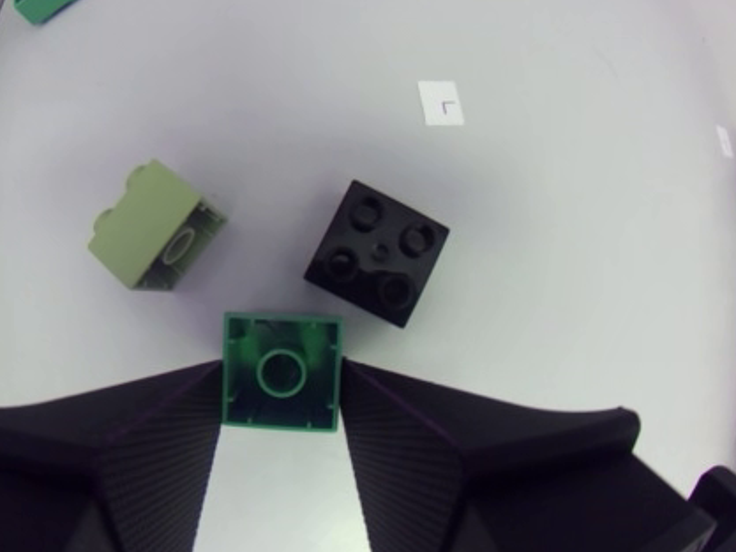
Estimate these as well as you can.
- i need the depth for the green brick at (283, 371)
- Approximately 9.6 centimetres.
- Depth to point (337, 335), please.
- Approximately 9.7 centimetres.
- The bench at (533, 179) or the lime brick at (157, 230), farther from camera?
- The bench.
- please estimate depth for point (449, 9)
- Approximately 13.9 centimetres.
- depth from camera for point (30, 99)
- Approximately 11.6 centimetres.
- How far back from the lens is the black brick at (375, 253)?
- Approximately 11.0 centimetres.
